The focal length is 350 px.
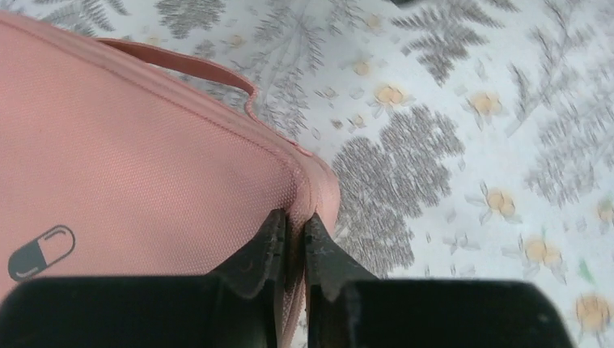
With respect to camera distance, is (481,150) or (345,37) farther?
(345,37)

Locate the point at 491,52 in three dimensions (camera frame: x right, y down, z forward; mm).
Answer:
(116, -77, 220)

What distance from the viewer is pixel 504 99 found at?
8.53 inches

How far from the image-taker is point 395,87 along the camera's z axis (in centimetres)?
23.1

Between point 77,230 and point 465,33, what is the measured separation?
0.811 feet

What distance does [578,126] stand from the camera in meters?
0.207

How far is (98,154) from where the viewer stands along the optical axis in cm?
15.5

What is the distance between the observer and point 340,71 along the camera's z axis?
0.240 meters

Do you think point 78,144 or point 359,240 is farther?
point 359,240

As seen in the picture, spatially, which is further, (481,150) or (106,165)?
(481,150)

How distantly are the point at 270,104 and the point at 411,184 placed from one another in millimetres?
112

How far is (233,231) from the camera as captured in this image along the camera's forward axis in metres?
0.145

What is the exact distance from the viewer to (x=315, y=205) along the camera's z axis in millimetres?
140

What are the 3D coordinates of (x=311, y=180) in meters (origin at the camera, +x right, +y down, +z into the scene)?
(0.002, 0.002, 0.142)

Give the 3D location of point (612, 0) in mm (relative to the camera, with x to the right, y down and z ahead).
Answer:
(180, -102, 207)

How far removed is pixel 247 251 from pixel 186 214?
0.199 feet

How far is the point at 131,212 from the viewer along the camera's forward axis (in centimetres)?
15.0

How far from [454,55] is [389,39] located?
43 millimetres

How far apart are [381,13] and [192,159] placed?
169 millimetres

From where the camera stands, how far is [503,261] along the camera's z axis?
21.1 cm

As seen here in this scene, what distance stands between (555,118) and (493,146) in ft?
0.125
